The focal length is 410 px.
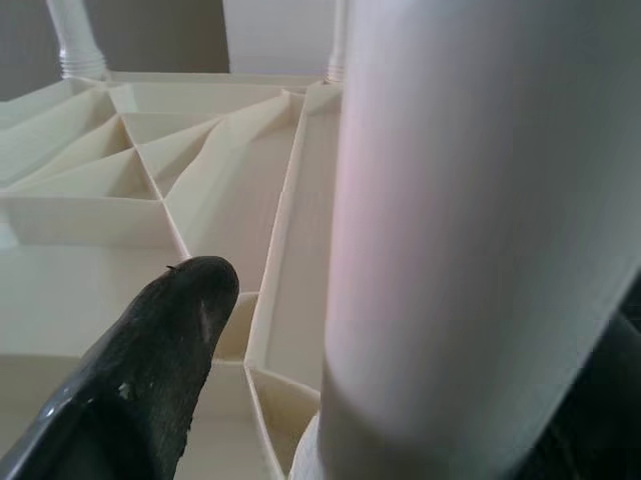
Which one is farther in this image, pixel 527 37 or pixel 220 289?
pixel 220 289

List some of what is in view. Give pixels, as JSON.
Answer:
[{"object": "ribbed underside", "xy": [120, 169]}]

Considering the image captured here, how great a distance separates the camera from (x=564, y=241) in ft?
0.138

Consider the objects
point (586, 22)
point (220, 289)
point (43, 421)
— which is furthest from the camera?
point (220, 289)

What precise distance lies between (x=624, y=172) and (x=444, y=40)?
0.021 meters

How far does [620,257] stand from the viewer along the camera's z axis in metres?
0.045

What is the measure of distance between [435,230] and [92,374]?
0.051 meters

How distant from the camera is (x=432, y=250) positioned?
0.154ft

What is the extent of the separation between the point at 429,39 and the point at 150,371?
58mm

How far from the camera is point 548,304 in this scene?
46 mm

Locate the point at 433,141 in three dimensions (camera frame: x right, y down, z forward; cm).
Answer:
(1.2, -1.0, 4.3)

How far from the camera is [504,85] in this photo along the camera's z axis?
37 mm

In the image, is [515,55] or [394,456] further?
[394,456]

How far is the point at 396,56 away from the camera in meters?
0.044

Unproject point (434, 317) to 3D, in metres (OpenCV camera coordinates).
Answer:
(0.014, 0.010, 0.050)

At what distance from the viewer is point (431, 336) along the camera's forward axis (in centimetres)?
5.1

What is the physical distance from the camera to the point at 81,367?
0.059 m
